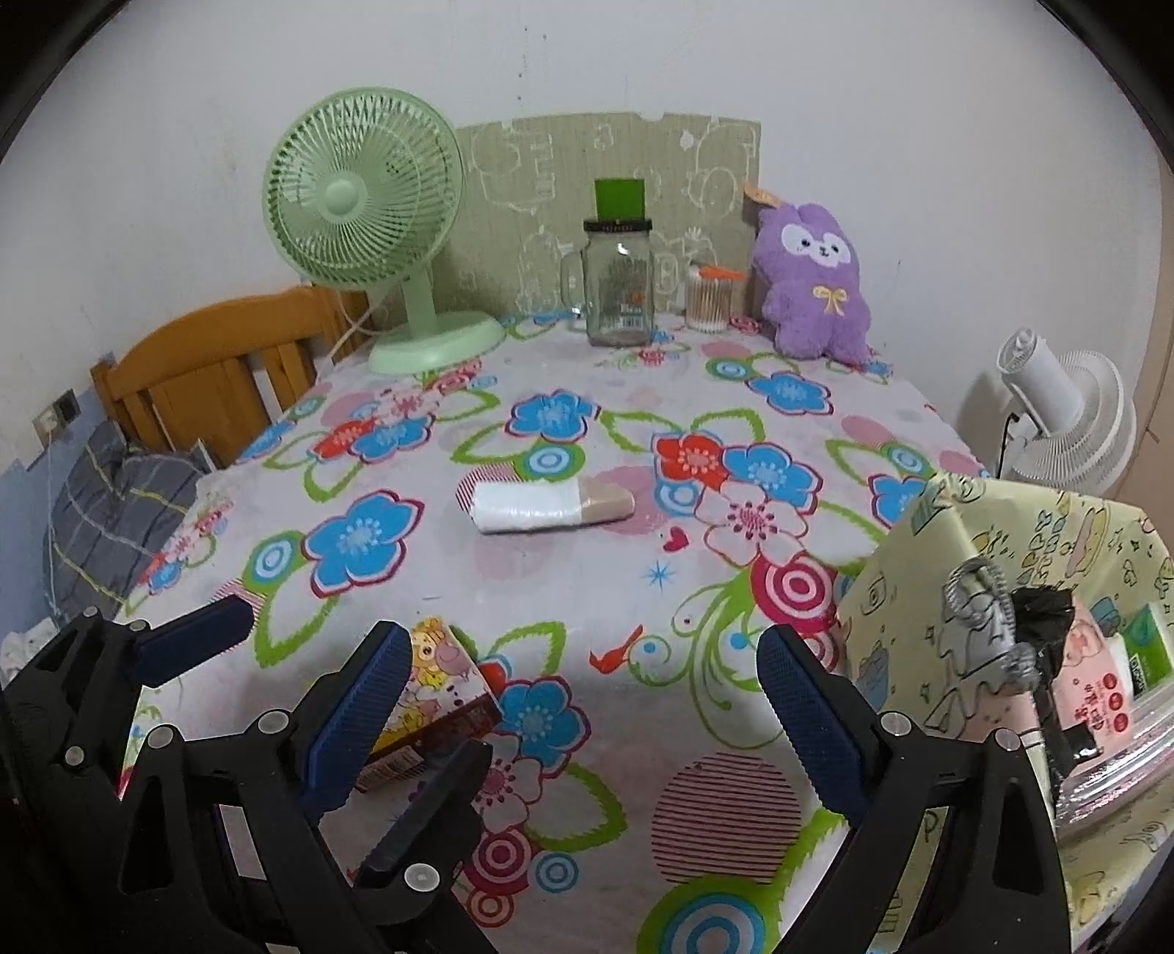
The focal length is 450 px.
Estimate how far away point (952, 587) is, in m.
0.098
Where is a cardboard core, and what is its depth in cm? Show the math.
Position in the image: (607, 499)
Edge pixels: (579, 501), (632, 495)
Apparent size = sqrt((632 - 579)^2 + (501 - 495)^2) = 53 px
Actual size ≈ 3.1 cm
Distance = focal length * actual size / apparent size = 450 * 3.1 / 53 = 26.3 cm
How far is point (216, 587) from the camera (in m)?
0.231
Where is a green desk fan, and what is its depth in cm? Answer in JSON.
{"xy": [367, 220], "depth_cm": 31.6}
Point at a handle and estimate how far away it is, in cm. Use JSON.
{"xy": [566, 281], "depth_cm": 56.3}
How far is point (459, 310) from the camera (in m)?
0.597
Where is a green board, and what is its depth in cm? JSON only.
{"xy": [558, 169], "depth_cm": 46.2}
